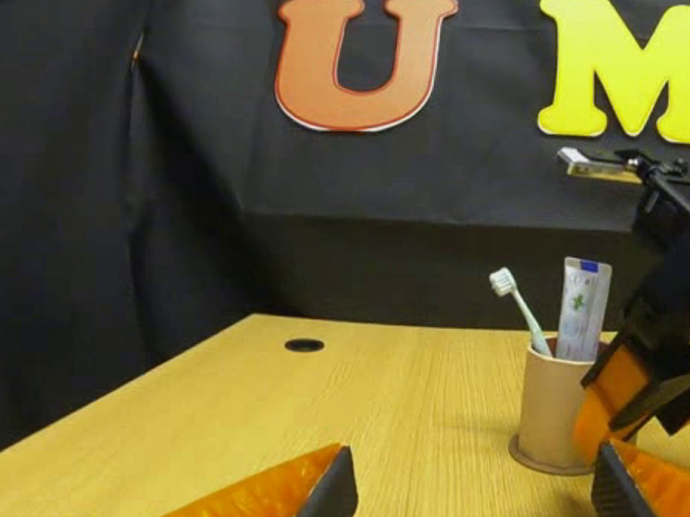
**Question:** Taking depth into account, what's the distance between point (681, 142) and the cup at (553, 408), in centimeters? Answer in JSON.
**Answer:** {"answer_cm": 59.6}

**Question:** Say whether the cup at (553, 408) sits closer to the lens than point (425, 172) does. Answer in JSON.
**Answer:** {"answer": true}

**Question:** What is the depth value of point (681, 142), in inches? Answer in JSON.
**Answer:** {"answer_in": 24.4}

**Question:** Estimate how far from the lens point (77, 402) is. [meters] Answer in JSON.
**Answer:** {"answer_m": 0.649}

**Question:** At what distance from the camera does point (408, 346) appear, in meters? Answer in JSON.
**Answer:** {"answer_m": 0.612}

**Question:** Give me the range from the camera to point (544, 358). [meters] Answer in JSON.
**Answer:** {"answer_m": 0.305}

